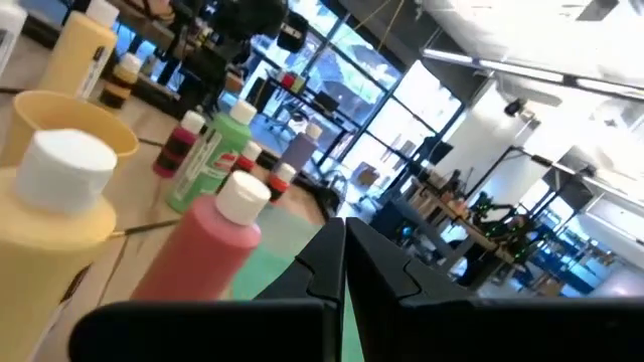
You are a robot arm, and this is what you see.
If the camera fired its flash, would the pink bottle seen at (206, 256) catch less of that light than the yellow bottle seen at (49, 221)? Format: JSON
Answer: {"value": "yes"}
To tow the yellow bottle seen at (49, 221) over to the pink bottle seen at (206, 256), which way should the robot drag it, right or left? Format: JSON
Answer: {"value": "right"}
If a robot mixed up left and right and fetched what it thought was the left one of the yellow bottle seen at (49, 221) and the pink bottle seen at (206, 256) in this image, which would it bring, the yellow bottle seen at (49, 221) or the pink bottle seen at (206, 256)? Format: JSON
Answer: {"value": "the pink bottle"}
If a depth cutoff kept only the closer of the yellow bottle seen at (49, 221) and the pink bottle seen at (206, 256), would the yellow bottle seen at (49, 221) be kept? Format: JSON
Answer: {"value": "yes"}
